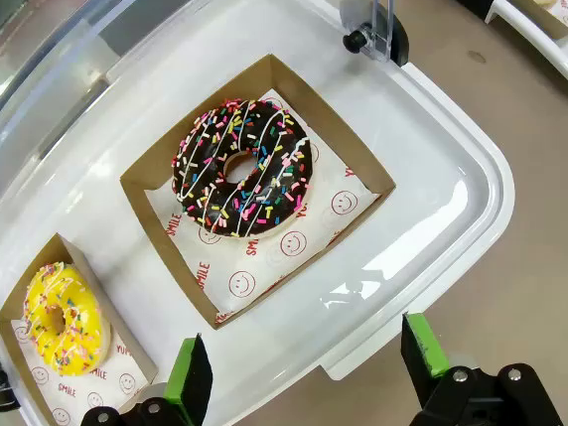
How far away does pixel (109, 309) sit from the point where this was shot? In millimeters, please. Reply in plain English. I'd say 244 millimetres.
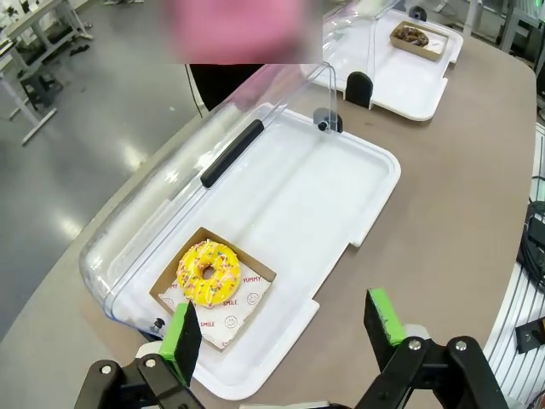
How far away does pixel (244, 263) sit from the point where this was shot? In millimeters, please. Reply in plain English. I'd say 443 millimetres.
